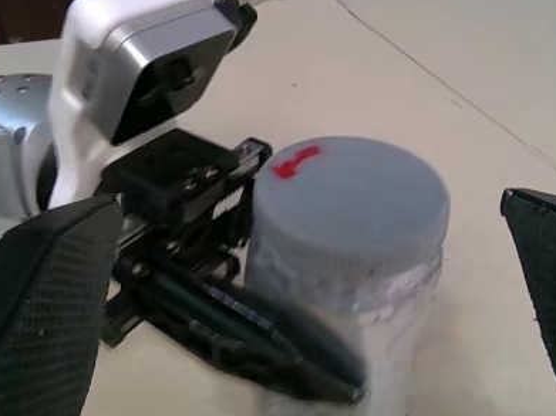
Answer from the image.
> Depth to the surface at (478,124), please. A rough figure will do. Don't use digits.
four hundred fifty millimetres
> I'd like to know the distance between the surface at (36,376) and the surface at (23,301). A rough figure will do. Don't use digits.
nine millimetres
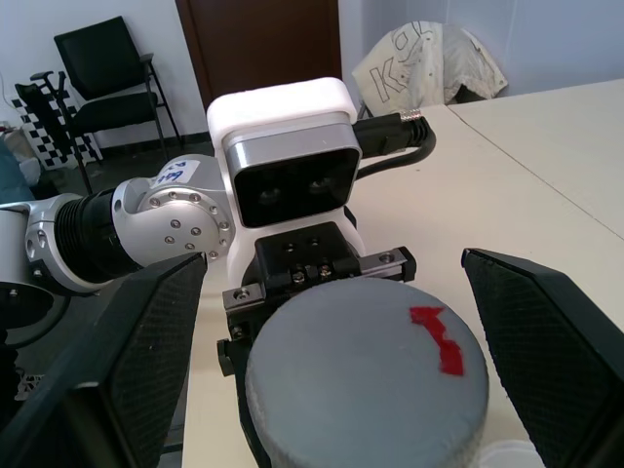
> Depth to the surface at (349,274), please. A rough figure will do. Don't use digits.
one hundred forty-five millimetres
> I'd like to know the distance between the surface at (349,108) and the surface at (157,404). A rough figure will do. Don't use digits.
ninety-nine millimetres
